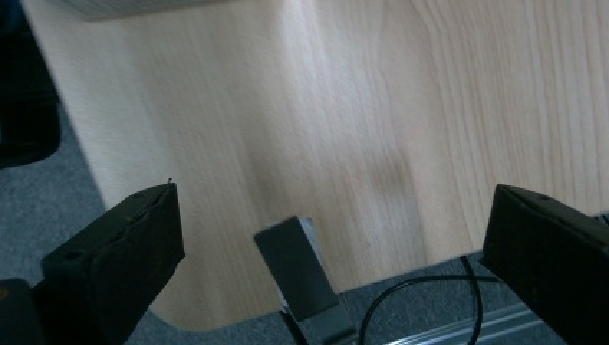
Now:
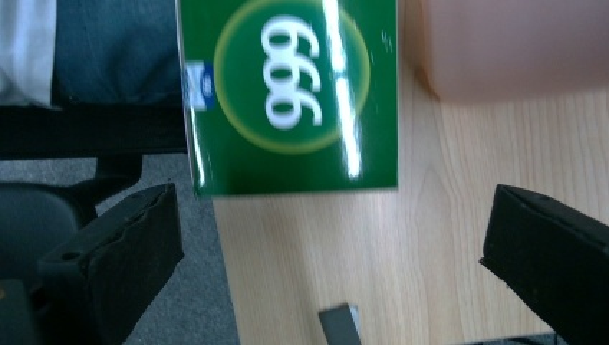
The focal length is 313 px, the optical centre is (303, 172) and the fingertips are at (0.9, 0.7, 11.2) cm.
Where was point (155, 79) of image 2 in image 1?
out of view
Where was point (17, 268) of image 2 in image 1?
out of view
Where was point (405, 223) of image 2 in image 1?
[366, 76]
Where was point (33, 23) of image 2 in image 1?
out of view
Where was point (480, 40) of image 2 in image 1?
out of view
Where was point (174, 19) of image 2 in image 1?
out of view
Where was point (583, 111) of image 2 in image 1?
out of view
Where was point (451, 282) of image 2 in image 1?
[445, 162]
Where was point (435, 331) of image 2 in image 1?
[431, 239]
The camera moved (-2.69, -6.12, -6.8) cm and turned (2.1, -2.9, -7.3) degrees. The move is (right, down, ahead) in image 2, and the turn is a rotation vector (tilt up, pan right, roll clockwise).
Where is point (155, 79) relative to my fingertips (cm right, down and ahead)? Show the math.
In image 1: out of view, so can't triangulate
Depth by eye ≈ 26.8 cm
Right of the camera = (x − centre x) × depth / focal length = (155 − 303) × 26.8 / 313 = -12.7 cm
Down from the camera = (y − centre y) × depth / focal length = (79 − 172) × 26.8 / 313 = -8.0 cm
Offset = (right, down, depth) − fingertips = (-12.7, -8.0, 26.8) − (0.9, 0.7, 11.2) = (-13.6, -8.7, 15.6) cm
Between the fingers? no
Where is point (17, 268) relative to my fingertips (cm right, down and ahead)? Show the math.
In image 1: out of view, so can't triangulate
Depth by eye ≈ 16.1 cm
Right of the camera = (x − centre x) × depth / focal length = (17 − 303) × 16.1 / 313 = -14.7 cm
Down from the camera = (y − centre y) × depth / focal length = (268 − 172) × 16.1 / 313 = 4.9 cm
Offset = (right, down, depth) − fingertips = (-14.7, 4.9, 16.1) − (0.9, 0.7, 11.2) = (-15.6, 4.2, 4.9) cm
Between the fingers? no
